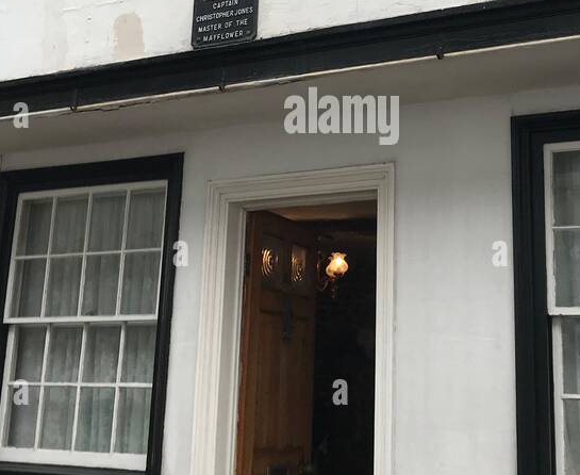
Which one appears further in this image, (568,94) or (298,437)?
(298,437)

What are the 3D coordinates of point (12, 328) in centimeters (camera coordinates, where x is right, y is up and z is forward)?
(-196, -64, 714)

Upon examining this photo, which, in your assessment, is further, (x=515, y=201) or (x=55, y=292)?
(x=55, y=292)

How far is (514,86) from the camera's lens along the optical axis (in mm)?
5245

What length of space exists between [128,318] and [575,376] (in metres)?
2.94

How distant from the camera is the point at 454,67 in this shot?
16.3 ft

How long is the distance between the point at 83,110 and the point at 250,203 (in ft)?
3.88

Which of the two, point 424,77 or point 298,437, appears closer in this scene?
point 424,77

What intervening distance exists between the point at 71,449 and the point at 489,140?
349 cm

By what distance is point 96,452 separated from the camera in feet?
21.7

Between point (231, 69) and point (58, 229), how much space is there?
2.26m

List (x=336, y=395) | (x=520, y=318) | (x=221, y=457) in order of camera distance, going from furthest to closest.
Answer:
(x=336, y=395)
(x=221, y=457)
(x=520, y=318)

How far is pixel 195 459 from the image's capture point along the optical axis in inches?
236

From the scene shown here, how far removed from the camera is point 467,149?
17.8ft

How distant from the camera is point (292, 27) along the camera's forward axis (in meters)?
5.42

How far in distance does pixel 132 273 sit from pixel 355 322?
4.35 meters

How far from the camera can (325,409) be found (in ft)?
34.0

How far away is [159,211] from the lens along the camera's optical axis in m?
6.69

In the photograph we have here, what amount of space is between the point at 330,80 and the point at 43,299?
293 centimetres

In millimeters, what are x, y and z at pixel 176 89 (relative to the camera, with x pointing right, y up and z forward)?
(-658, 856, 5679)

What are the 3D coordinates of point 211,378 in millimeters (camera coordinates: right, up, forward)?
(-474, -850, 6076)

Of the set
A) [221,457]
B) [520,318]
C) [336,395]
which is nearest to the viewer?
[520,318]

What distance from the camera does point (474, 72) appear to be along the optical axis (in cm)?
504
